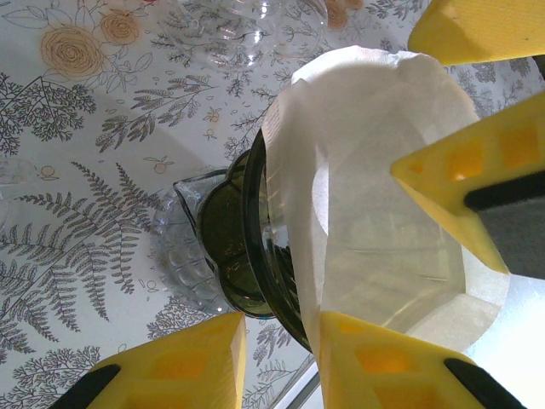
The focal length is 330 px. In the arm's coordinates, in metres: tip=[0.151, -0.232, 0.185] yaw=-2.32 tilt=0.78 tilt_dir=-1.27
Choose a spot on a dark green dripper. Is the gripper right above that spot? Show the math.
Dark green dripper: at (256, 214)
Where the gripper would land: (277, 325)
Offset right in the picture ≈ -0.008 m
Offset up in the picture ≈ 0.032 m
Picture right, in the arm's axes = (cos(yaw), sin(yaw)) = (cos(-2.32), sin(-2.32)) = (-0.681, -0.732)
Picture up, in the arm's axes = (-sin(yaw), cos(yaw)) = (0.732, -0.681)
Move = offset right × picture right + offset up × picture up = -0.008 × (-0.681, -0.732) + 0.032 × (0.732, -0.681) = (0.029, -0.016) m
Goal = tip + move = (0.151, -0.232) + (0.029, -0.016) = (0.180, -0.248) m
Distance to move = √(0.029² + (-0.016)²) = 0.033 m
Lined up (within 0.02 m)? 0.033 ≥ 0.02, so no
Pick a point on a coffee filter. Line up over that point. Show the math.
Coffee filter: at (375, 170)
Where the gripper would land: (277, 325)
Offset right in the picture ≈ 0.049 m
Offset up in the picture ≈ 0.056 m
Picture right, in the arm's axes = (cos(yaw), sin(yaw)) = (cos(-2.32), sin(-2.32)) = (-0.681, -0.732)
Picture up, in the arm's axes = (-sin(yaw), cos(yaw)) = (0.732, -0.681)
Move = offset right × picture right + offset up × picture up = 0.049 × (-0.681, -0.732) + 0.056 × (0.732, -0.681) = (0.008, -0.074) m
Goal = tip + move = (0.151, -0.232) + (0.008, -0.074) = (0.159, -0.306) m
Distance to move = √(0.008² + (-0.074)²) = 0.074 m
Lined up before the move (within 0.02 m)? 0.074 ≥ 0.02, so no
